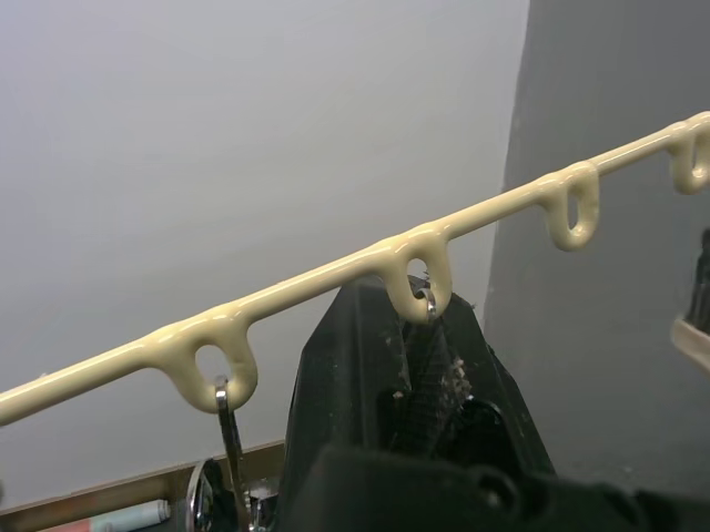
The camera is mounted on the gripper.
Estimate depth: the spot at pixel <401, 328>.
7.4 centimetres.
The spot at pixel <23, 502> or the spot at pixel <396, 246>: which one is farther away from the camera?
The spot at pixel <23, 502>.
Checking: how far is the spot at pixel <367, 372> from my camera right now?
6.5 centimetres.
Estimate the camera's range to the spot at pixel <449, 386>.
6.6 centimetres.
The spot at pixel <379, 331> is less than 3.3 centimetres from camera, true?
No.
